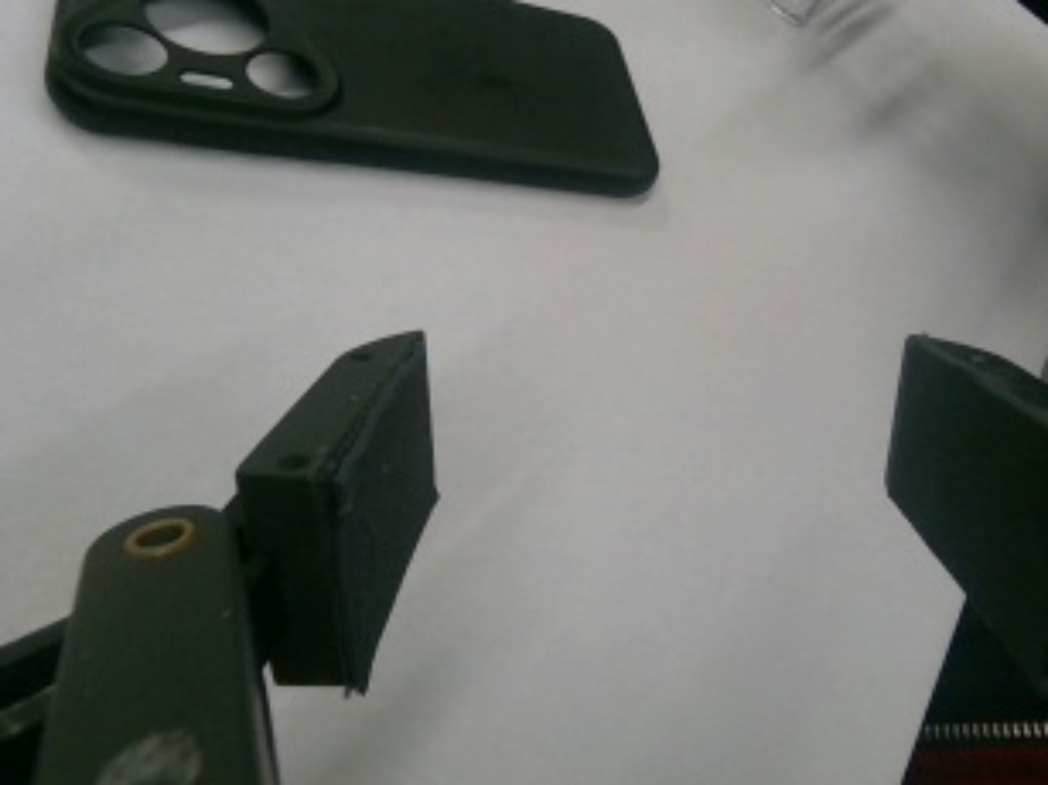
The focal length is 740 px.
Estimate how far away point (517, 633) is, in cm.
15.7
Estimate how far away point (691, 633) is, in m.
0.173
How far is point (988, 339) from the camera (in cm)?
28.0
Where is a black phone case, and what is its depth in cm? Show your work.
Location: (469, 83)
Opposite edges: (54, 29), (637, 99)
Size in the image = √((637 − 54)² + (99 − 29)²) = 587 px
Real size ≈ 16.2 cm
Distance from the camera = focal length × real size ÷ size in the image = 740 × 16.2 ÷ 587 = 20.4 cm
